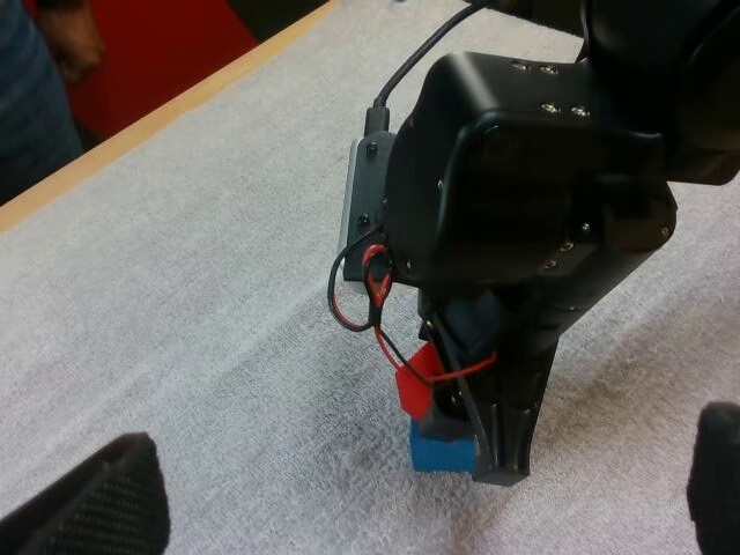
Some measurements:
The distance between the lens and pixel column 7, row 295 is 61 centimetres.
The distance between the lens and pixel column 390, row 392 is 49 centimetres.
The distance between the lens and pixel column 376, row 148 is 32 centimetres.
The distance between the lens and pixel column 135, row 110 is 109 centimetres.
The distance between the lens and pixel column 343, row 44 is 81 centimetres.
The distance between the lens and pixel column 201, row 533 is 44 centimetres.
